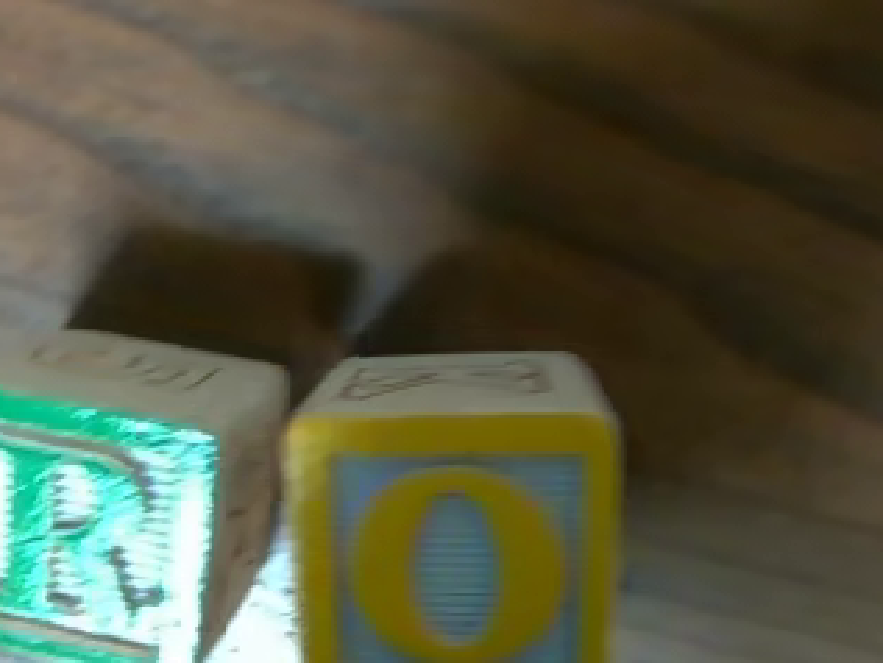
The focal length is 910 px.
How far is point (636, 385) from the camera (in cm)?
10.6
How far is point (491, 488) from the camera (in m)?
0.08
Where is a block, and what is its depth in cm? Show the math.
Pixel: (449, 449)
Endpoints: (293, 532), (616, 532)
Span in pixels = 616 - 293 = 323 px
Physical span ≈ 2.9 cm
Depth = focal length * physical span / span in pixels = 910 * 2.9 / 323 = 8.2 cm
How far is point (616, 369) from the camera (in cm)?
10.6
